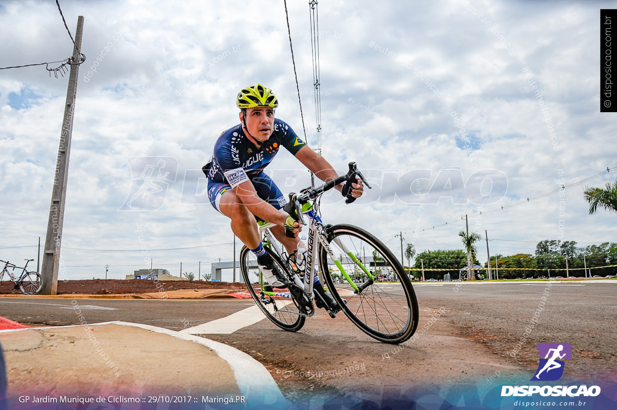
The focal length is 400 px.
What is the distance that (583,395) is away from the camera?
194 centimetres

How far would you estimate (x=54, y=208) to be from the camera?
12141 millimetres

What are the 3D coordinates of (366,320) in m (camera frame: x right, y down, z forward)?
(0.53, 1.07, 3.70)

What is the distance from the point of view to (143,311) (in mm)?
6051

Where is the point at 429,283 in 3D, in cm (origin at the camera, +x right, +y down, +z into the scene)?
(686, 443, 2269)

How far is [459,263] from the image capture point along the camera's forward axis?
7556 cm

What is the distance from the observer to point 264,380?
2.21 m

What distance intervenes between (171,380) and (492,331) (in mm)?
2874

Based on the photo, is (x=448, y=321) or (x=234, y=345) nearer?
(x=234, y=345)

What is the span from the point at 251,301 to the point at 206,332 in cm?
448

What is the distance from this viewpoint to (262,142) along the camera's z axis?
13.6ft

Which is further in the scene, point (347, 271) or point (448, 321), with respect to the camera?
point (448, 321)

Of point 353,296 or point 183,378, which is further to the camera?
point 353,296

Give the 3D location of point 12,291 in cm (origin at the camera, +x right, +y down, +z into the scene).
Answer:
(-977, 285, 1319)

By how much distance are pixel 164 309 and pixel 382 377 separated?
5.14 meters

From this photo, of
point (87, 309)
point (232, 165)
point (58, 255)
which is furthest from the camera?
point (58, 255)

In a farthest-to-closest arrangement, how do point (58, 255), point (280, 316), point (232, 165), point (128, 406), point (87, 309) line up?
point (58, 255), point (87, 309), point (280, 316), point (232, 165), point (128, 406)

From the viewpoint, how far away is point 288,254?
13.7ft

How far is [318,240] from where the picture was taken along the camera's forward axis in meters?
3.60

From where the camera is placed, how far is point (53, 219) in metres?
12.1

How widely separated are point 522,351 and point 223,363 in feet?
6.65

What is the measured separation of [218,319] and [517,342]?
3456 mm

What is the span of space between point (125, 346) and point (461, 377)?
2186mm
